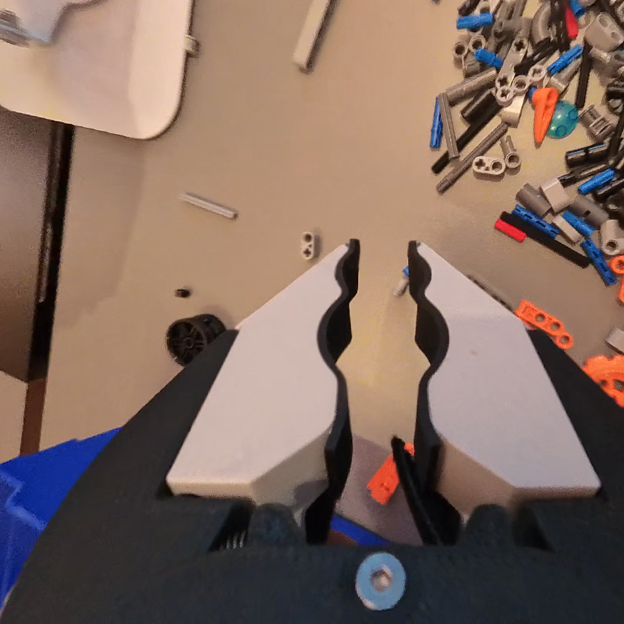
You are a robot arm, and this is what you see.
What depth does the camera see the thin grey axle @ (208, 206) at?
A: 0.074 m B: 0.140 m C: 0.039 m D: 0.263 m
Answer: D
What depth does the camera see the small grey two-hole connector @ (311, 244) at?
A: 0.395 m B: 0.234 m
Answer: B
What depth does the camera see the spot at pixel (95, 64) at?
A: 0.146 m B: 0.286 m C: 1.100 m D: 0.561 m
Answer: B
